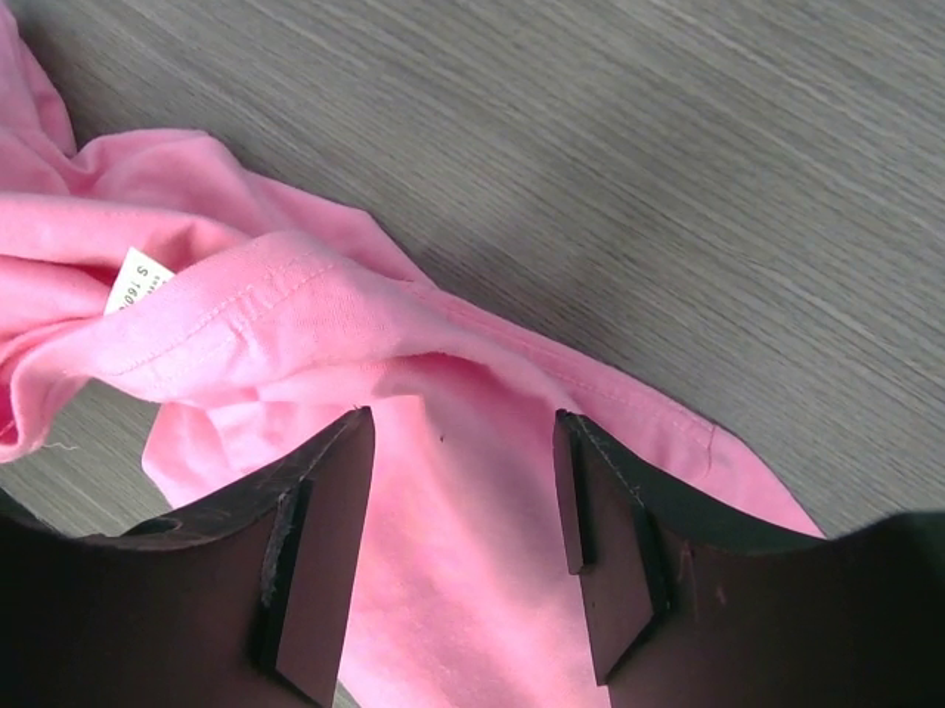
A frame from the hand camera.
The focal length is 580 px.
To come at the white size label seen at (142,273) from its side facing away from the gripper, should you approach it from its right or left, in the camera's view?
Answer:
Left.
Pushing the pink cloth seen at (293,317) from its right side in the image, would it travel toward the middle or the edge of the photo?
Answer:
The edge.
The pink cloth seen at (293,317) should sit in the middle of the final image. Adding canvas is not allowed, only trimming: which side, right or left?
Answer:
Right.
